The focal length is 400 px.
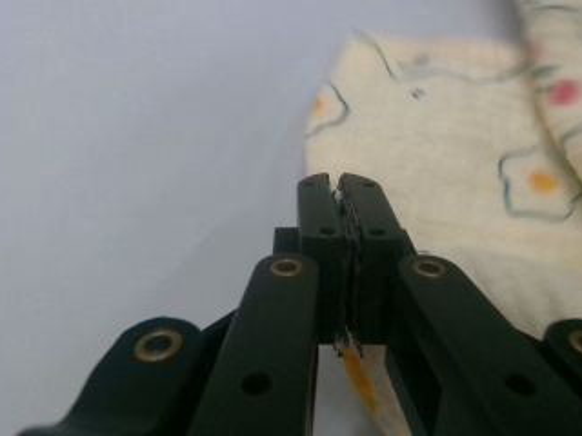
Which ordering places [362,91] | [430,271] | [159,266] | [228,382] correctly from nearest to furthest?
[228,382], [430,271], [159,266], [362,91]

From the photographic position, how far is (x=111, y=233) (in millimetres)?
133

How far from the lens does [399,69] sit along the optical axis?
161mm

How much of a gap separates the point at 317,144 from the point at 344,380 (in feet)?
0.255

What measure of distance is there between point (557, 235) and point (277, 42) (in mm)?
129

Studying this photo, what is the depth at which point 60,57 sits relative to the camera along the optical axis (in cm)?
16.5

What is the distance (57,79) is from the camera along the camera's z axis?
0.525ft

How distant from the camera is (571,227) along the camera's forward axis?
13.0 centimetres

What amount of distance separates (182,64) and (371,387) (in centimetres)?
13.9

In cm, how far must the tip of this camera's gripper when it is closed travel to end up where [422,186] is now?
4.4

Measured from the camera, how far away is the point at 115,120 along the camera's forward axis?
151 mm

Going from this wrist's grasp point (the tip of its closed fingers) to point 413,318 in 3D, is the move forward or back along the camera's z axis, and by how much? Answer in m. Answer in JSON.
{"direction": "back", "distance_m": 0.044}

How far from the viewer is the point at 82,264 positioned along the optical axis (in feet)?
0.424

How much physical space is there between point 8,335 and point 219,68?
11.8 centimetres

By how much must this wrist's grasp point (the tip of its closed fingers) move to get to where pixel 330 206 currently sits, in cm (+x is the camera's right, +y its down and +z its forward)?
(-0.6, -0.9, -1.5)

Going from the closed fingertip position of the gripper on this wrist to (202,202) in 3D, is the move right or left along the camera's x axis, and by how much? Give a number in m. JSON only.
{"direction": "left", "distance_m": 0.046}

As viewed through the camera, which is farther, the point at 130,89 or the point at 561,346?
the point at 130,89

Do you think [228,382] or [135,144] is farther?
[135,144]

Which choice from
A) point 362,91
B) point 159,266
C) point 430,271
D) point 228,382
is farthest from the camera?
point 362,91

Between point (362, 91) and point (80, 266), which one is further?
point (362, 91)

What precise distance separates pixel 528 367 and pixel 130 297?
0.110 metres

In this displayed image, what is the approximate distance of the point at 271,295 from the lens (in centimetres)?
7.0

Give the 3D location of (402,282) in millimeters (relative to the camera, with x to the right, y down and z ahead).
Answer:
(21, 12, 74)

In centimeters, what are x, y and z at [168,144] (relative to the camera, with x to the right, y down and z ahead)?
(-4.5, -2.7, 14.6)

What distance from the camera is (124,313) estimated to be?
0.123 m

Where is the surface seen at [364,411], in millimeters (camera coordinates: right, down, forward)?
(20, 51, 103)

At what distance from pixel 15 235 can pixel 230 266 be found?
0.241 ft
